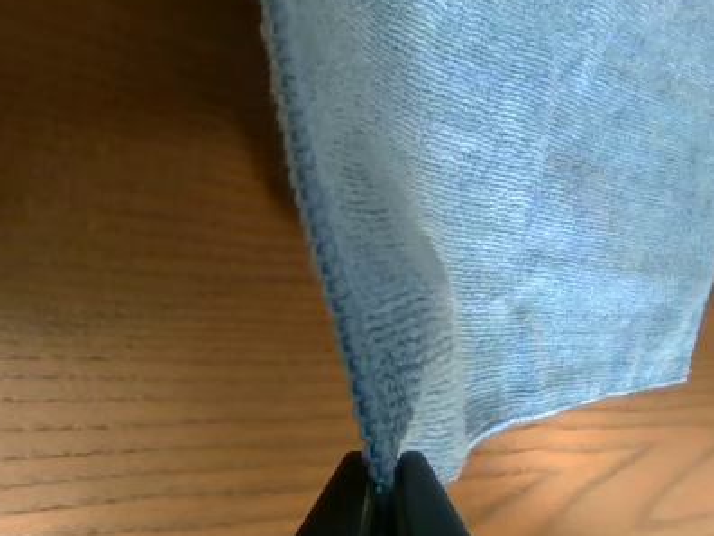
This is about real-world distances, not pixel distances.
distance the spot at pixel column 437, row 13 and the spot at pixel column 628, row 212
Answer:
~13.0 cm
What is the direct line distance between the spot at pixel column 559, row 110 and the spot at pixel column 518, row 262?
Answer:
Approximately 5.6 cm.
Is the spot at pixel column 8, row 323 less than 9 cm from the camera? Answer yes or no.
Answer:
no
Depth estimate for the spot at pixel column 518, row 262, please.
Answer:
Roughly 21.3 cm from the viewpoint.
